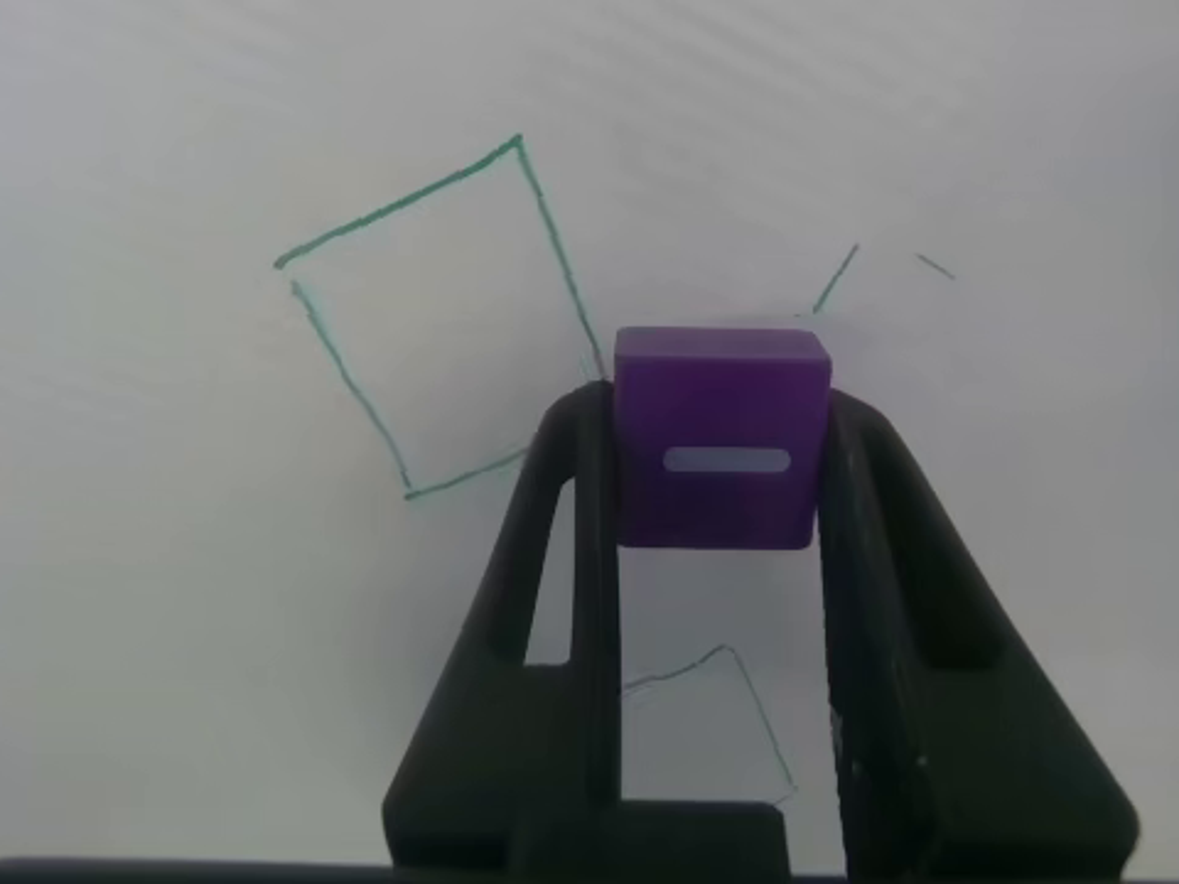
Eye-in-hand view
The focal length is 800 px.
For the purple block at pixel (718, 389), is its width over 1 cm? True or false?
True
